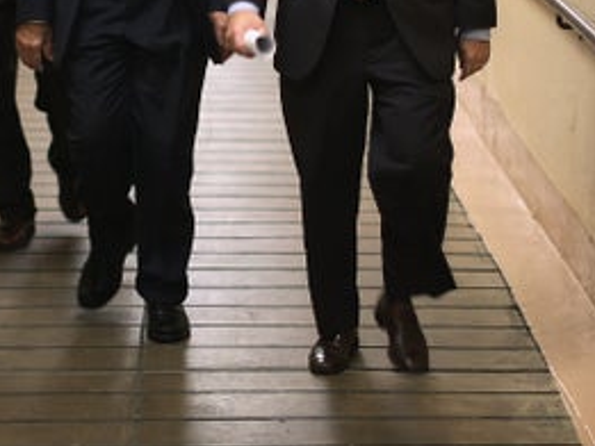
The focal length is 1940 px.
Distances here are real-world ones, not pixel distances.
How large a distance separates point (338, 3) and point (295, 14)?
3.9 inches

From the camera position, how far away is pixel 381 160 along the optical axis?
425 cm

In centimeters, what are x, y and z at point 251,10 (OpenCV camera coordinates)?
(-10, -45, 412)

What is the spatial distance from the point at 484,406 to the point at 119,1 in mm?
1256

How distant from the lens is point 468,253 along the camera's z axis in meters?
5.55

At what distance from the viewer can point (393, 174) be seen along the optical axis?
4239 millimetres

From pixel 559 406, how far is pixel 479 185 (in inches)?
79.0

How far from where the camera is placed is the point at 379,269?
5.41 meters

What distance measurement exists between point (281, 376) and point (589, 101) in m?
1.15

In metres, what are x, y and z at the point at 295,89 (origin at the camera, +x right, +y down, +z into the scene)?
(0.00, -0.29, 4.29)

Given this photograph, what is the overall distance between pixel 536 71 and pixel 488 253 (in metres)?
0.66

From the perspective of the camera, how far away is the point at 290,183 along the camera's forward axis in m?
6.43

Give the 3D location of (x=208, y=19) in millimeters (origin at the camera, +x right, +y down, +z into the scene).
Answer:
(-209, -483, 4578)

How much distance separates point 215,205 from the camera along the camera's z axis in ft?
20.0

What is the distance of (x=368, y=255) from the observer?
18.2 feet

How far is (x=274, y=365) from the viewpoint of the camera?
4588 mm

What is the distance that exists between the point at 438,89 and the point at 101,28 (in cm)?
86

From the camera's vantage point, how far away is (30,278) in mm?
5244
